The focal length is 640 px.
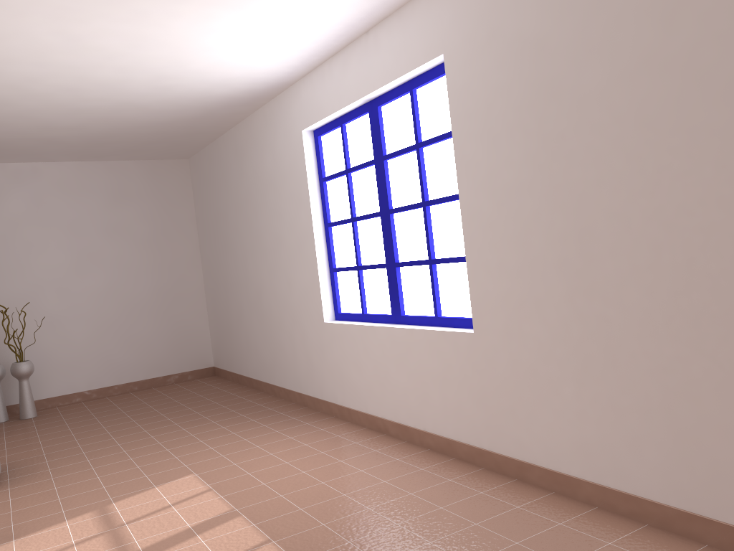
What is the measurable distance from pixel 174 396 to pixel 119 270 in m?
1.56

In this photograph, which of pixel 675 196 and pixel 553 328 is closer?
pixel 675 196

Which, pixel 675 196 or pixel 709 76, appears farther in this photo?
pixel 675 196

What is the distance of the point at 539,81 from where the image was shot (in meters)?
2.71

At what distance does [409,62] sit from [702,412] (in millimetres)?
2272

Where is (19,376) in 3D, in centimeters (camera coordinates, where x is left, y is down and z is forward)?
(327, 95, 598)

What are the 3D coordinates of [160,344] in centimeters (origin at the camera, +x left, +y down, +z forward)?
(229, 77, 706)

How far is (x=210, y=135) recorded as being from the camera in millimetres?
6184

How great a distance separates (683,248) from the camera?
224 centimetres

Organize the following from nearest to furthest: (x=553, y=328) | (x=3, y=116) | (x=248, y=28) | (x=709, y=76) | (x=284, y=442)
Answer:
1. (x=709, y=76)
2. (x=553, y=328)
3. (x=248, y=28)
4. (x=284, y=442)
5. (x=3, y=116)

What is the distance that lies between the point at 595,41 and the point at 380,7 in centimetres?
140

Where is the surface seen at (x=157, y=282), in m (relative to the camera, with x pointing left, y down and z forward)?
(2.33, 0.08, 7.06)

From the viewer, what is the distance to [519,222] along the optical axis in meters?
2.91

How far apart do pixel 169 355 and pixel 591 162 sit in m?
5.68

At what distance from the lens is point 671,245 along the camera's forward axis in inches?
89.5

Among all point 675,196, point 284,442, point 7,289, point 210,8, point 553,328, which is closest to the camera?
point 675,196

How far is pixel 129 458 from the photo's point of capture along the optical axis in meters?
4.27

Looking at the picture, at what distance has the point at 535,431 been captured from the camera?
297cm

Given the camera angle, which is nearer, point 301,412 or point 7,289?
point 301,412

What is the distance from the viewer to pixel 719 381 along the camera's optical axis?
218 centimetres

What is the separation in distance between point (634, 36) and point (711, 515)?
174 centimetres

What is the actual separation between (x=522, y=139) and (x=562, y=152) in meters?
0.24

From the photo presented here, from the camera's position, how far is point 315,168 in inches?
187
